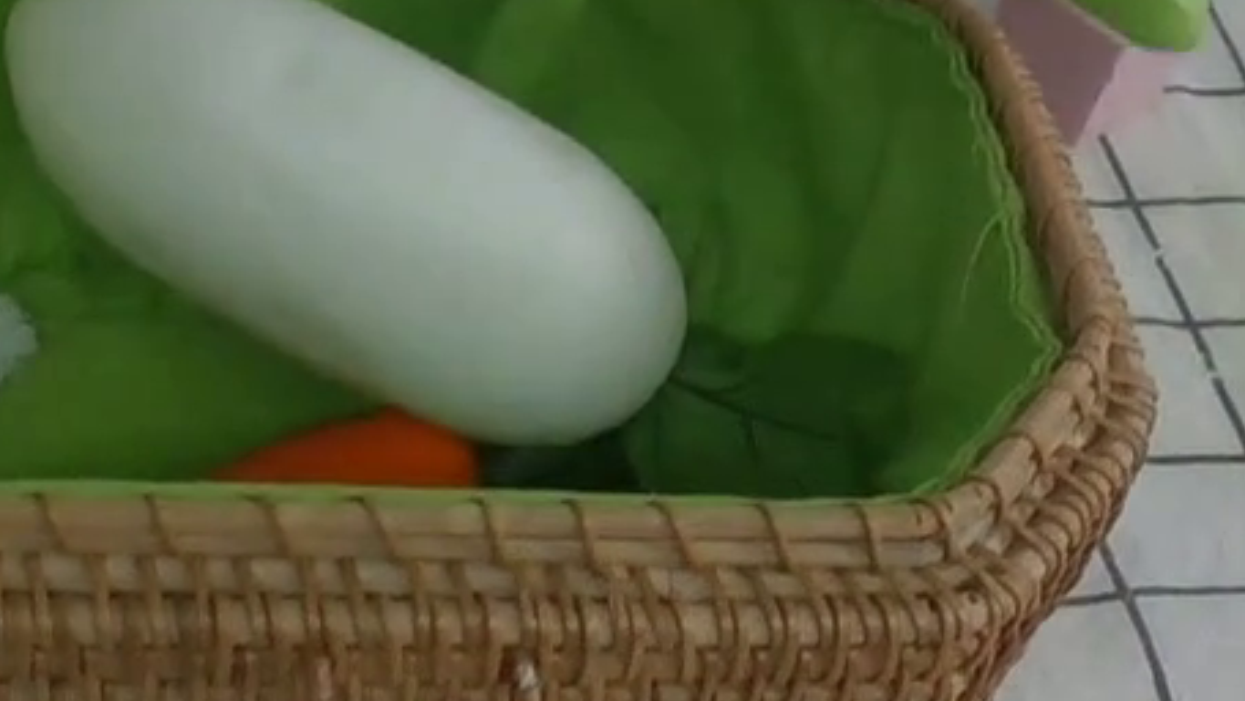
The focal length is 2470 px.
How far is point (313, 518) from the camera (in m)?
0.34
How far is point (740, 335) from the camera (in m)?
0.46
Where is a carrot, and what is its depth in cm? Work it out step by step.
Location: (351, 444)
Edges: (264, 449), (472, 449)
Size in the image = 472 − 264 = 208 px
True size ≈ 3.9 cm
Distance = focal length × true size / size in the image = 2470 × 3.9 / 208 = 46.3 cm
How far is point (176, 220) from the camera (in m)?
0.41
